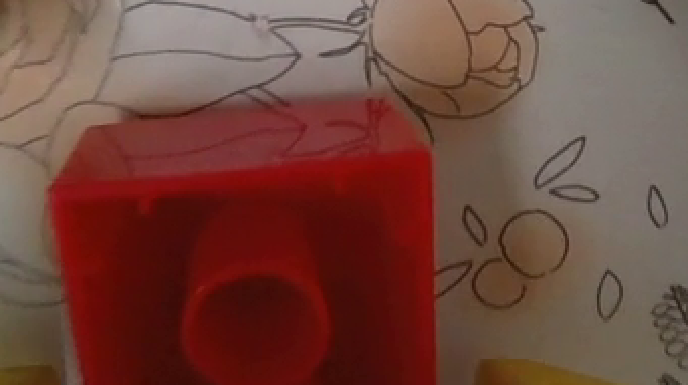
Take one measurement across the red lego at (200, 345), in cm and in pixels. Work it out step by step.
Real size ≈ 3.2 cm
Edges: (75, 349), (432, 340)
Size in the image = √((432 - 75)² + (349 - 340)²) = 357 px
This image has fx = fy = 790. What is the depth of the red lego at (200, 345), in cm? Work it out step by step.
Depth = focal length × real size / size in the image = 790 × 3.2 / 357 = 7.1 cm
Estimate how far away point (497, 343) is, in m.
0.095
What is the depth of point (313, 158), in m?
0.067
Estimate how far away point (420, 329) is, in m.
0.071
